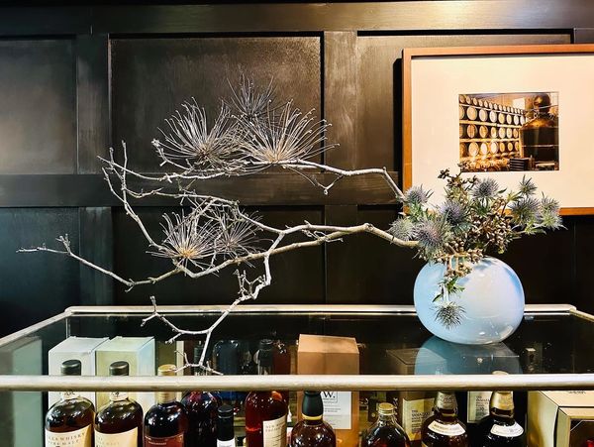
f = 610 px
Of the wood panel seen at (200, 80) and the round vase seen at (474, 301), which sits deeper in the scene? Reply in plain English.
The wood panel is more distant.
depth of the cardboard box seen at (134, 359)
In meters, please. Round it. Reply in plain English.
Its depth is about 1.1 m.
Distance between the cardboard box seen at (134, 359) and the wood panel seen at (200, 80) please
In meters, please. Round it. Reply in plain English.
That's roughly 0.6 m.
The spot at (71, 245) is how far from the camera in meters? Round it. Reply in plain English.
Roughly 1.4 m from the viewpoint.
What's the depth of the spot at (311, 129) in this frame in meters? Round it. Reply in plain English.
1.4 m, roughly.
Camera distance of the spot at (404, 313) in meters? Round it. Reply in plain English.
Approximately 1.3 m.
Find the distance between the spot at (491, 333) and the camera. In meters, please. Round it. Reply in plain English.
Approximately 1.1 m.
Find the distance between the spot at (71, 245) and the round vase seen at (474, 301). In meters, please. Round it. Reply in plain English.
They're about 0.9 m apart.
